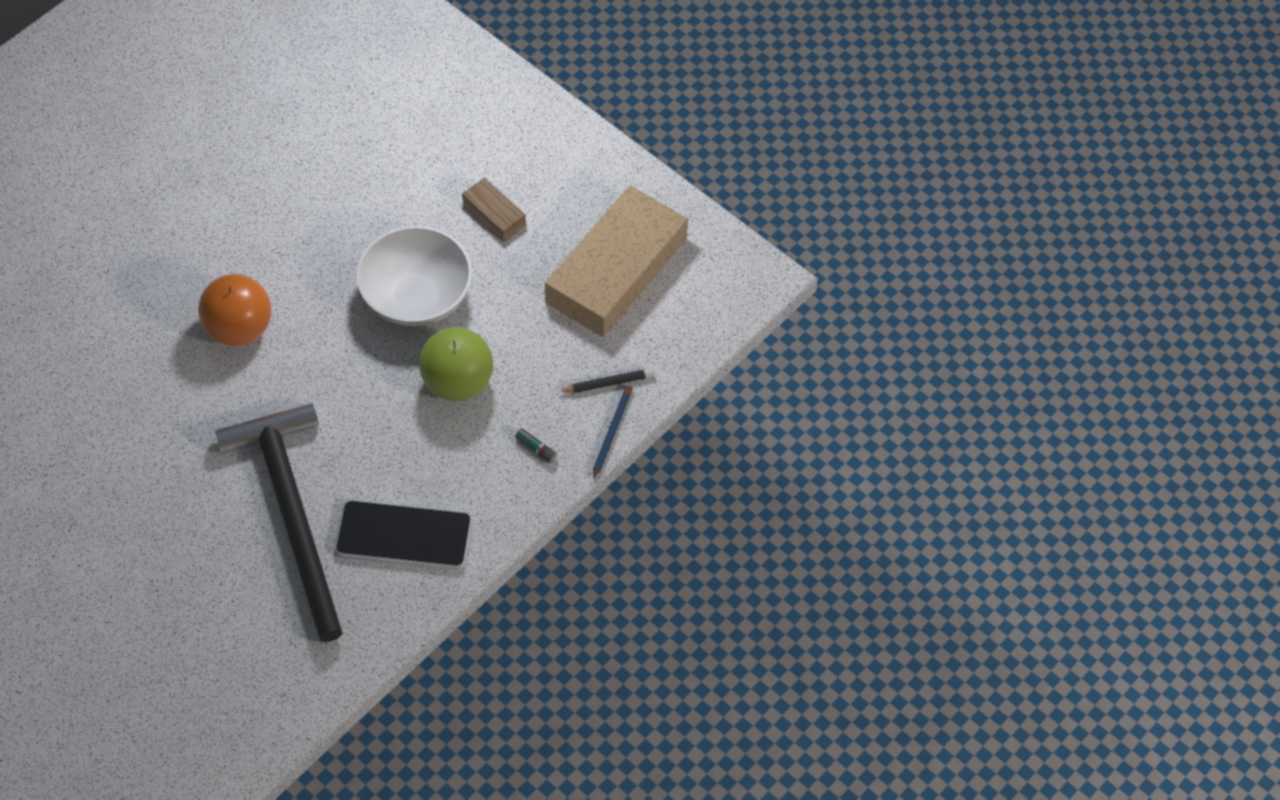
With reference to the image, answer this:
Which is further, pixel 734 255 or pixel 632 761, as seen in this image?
pixel 632 761

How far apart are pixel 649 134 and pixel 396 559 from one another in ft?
4.270

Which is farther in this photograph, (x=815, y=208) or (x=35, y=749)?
(x=815, y=208)

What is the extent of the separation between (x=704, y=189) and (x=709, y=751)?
0.917 m

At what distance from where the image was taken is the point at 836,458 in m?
3.282

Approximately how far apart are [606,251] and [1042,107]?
48.99 inches

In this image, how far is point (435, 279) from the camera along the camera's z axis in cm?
262.7

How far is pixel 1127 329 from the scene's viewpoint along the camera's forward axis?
11.168ft

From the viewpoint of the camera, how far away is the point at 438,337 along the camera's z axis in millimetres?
2510

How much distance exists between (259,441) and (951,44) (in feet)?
5.273

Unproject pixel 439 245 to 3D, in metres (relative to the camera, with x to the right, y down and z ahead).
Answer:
(-0.228, -0.176, 2.622)

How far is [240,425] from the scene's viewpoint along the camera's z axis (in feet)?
8.200

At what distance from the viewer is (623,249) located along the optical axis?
8.558 ft

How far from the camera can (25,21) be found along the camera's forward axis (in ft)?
9.188

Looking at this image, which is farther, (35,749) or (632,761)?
(632,761)

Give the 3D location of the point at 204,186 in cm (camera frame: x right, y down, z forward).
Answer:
(-51.0, -25.0, 269.3)

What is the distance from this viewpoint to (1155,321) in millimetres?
3412
